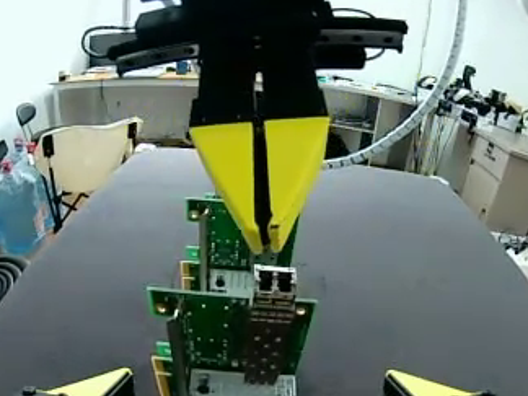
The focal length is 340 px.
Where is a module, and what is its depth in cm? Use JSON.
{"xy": [235, 316], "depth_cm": 13.3}
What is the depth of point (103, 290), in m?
0.331
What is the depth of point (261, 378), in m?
0.140
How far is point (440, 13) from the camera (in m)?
2.158
